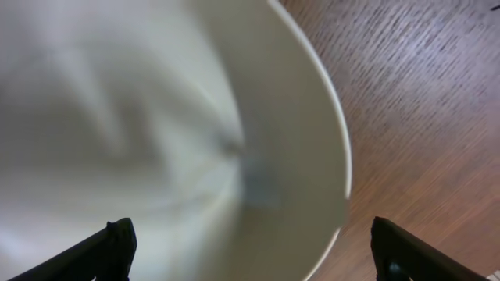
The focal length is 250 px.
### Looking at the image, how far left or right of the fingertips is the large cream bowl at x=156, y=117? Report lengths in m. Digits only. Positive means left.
+0.045

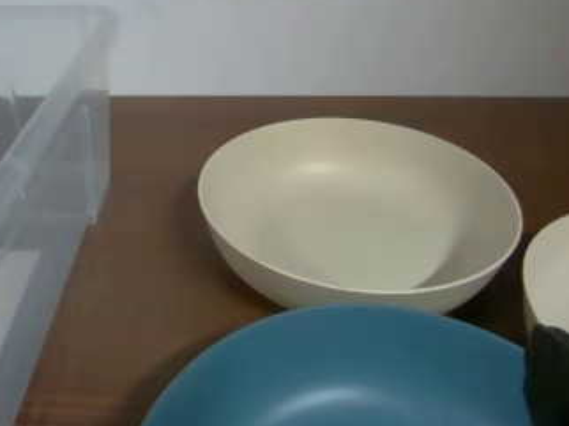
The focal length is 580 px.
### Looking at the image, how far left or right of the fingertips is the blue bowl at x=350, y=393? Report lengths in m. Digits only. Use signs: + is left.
-0.062

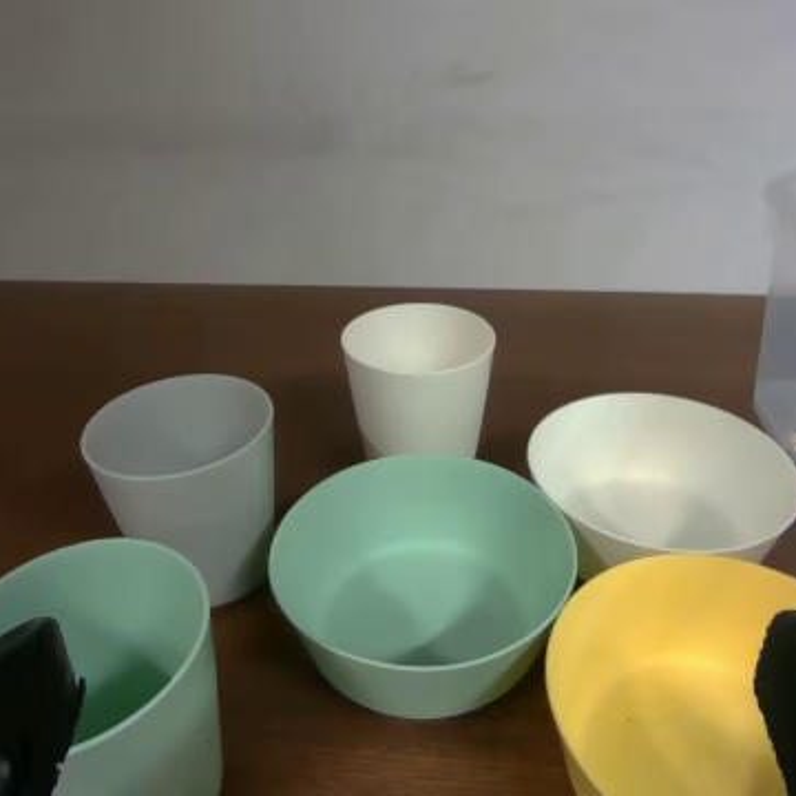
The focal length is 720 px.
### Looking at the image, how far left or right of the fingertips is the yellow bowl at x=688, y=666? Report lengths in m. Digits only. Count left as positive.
-0.104

